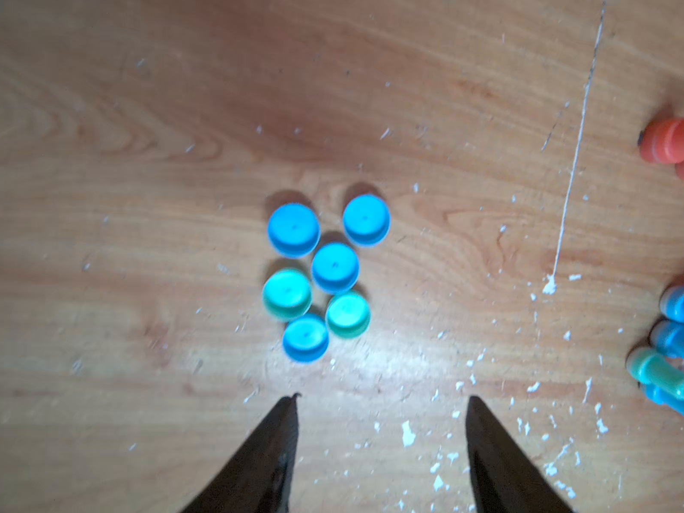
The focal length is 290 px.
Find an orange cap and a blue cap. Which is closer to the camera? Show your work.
Orange cap: at (675, 139), depth ≈ 17.8 cm
Blue cap: at (292, 225), depth ≈ 15.2 cm
Comparison: 15.2 < 17.8
Closer to the camera: blue cap
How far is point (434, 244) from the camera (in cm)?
17.7
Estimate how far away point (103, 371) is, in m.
0.151
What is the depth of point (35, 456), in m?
0.153
